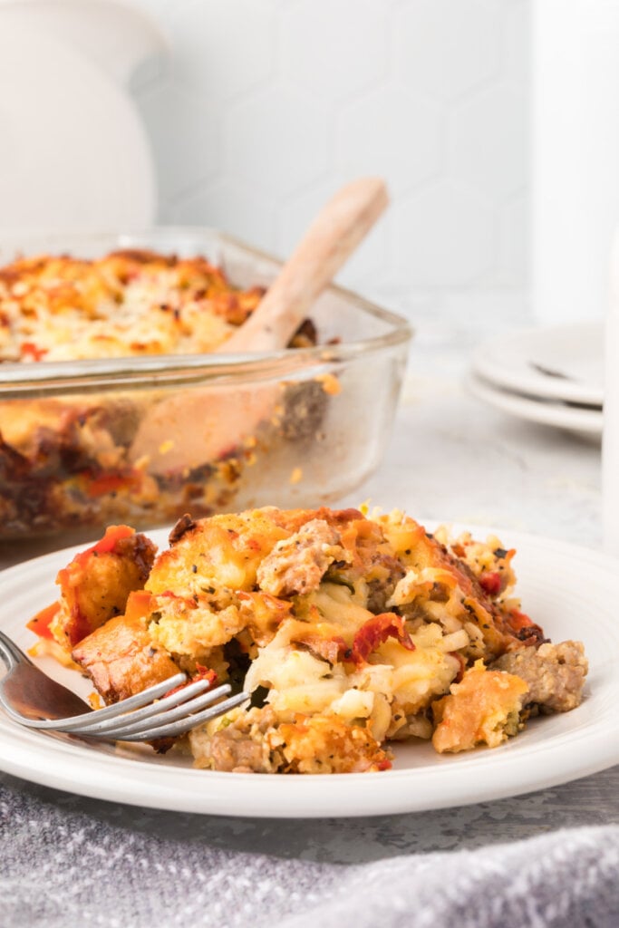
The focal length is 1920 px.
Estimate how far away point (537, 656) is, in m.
0.62
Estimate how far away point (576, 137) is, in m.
1.22
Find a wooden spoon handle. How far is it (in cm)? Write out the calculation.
Position in the image: (311, 266)
Opposite edges: (233, 352), (380, 179)
Apparent size = √((380 − 233)² + (352 − 179)²) = 227 px
Real size ≈ 10.5 cm
Distance = focal length × real size / apparent size = 1920 × 10.5 / 227 = 88.8 cm
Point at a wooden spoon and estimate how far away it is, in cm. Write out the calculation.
Position in the image: (264, 331)
Opposite edges: (160, 472), (381, 180)
Apparent size = √((381 − 160)² + (472 − 180)²) = 366 px
Real size ≈ 16.6 cm
Distance = focal length × real size / apparent size = 1920 × 16.6 / 366 = 87.1 cm
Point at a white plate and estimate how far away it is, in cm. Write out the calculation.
Position in the image: (540, 410)
Opposite edges: (466, 385), (602, 428)
Apparent size = √((602 − 466)² + (428 − 385)²) = 143 px
Real size ≈ 6.6 cm
Distance = focal length × real size / apparent size = 1920 × 6.6 / 143 = 88.6 cm
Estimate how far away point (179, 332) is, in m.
0.91
